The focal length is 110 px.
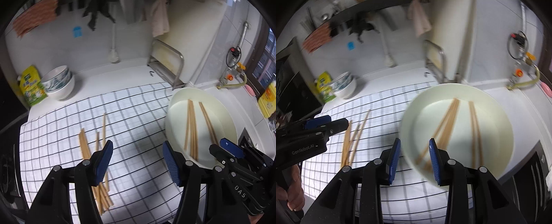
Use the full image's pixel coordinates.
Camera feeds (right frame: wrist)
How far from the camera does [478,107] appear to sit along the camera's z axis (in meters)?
0.301

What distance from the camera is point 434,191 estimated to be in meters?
0.202

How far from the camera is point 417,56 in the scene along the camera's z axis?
492mm

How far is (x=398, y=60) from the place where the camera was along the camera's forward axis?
49.0cm

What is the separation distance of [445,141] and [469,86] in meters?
0.183

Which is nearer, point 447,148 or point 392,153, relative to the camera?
point 392,153

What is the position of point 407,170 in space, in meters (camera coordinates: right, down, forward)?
(-0.019, 0.133, 0.245)

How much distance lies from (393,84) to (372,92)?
0.109 metres

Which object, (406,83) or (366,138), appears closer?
(366,138)

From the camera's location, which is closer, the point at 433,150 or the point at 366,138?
the point at 433,150

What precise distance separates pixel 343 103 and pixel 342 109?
0.111 feet

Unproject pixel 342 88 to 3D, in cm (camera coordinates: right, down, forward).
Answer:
(-33.5, -13.3, 39.5)

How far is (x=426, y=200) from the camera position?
0.189m

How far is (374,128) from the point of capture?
0.335 meters

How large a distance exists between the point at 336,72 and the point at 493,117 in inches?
29.37

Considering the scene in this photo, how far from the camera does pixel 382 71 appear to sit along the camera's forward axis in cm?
51.2

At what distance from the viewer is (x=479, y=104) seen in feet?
0.977
